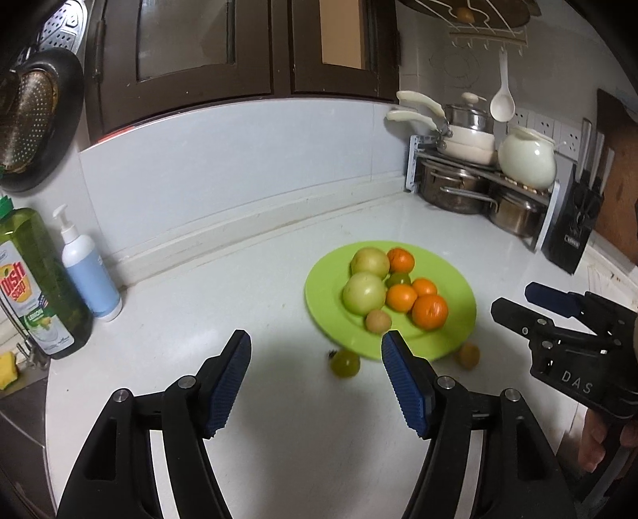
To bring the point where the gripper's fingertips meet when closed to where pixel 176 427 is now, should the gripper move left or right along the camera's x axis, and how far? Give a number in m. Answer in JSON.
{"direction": "left", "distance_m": 0.040}

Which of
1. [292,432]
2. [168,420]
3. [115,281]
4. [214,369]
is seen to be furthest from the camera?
[115,281]

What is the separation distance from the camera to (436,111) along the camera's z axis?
440 mm

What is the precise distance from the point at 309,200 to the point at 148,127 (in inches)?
13.14

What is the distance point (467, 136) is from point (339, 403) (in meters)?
0.597

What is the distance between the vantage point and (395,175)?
0.604 m

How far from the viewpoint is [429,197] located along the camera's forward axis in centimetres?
56.2

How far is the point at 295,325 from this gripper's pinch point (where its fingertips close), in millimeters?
147

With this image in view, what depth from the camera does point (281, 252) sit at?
1.310ft

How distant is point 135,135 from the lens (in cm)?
24.6

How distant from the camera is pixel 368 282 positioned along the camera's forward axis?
26.0 cm

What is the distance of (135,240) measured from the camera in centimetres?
32.4

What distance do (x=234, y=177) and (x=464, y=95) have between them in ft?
1.917

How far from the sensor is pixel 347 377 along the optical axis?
0.209m

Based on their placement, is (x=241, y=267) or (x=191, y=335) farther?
(x=241, y=267)

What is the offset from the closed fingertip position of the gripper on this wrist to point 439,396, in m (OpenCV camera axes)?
(0.041, 0.007, -0.063)

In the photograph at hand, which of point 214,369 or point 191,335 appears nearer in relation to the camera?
point 214,369

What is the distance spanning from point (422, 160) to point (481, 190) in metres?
0.172

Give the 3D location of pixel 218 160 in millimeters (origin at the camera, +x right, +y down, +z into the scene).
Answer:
(-160, -182, 350)

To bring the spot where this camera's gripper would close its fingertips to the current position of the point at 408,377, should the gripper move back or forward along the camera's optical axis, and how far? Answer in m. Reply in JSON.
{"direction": "back", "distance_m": 0.052}

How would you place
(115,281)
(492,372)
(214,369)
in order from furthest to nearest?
(115,281)
(492,372)
(214,369)

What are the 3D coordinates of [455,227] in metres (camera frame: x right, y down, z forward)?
(0.305, -0.096, 0.469)

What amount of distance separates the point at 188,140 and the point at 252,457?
412 millimetres

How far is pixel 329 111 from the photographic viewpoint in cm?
41.2

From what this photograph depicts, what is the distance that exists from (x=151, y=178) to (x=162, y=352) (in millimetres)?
258

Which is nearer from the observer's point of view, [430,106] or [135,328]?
[135,328]

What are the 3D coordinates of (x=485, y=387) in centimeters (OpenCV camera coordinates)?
(17.4, 12.0, 18.7)
